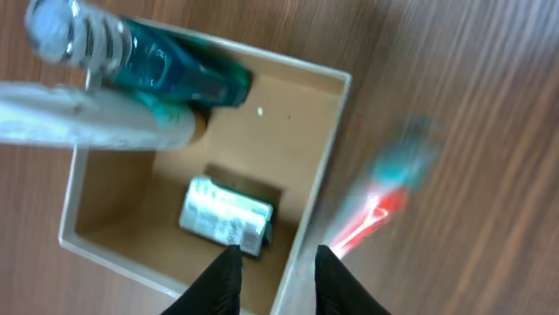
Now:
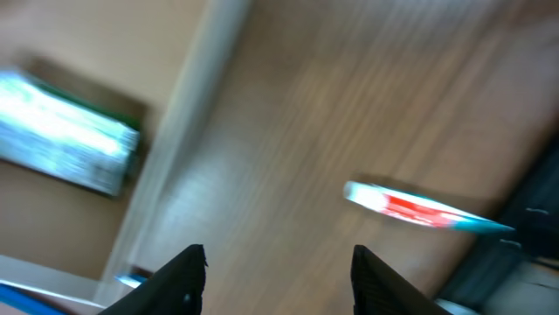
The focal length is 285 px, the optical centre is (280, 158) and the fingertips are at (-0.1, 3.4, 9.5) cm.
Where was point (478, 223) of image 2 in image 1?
out of view
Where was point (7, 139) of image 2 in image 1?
[195, 219]
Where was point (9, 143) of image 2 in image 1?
[195, 221]
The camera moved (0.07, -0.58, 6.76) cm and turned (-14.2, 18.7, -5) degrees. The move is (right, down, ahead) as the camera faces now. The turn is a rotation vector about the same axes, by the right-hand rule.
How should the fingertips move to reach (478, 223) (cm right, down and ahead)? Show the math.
Match in image 1: out of view, so can't triangulate
Depth ~ 24.7 cm
Right of the camera ~ 17.4 cm
Down from the camera ~ 5.7 cm
From the fingertips = (right, down, depth) - fingertips = (17.4, 5.7, 24.7) - (-0.1, 3.4, 9.5) = (17.5, 2.3, 15.2) cm
Between the fingers? no
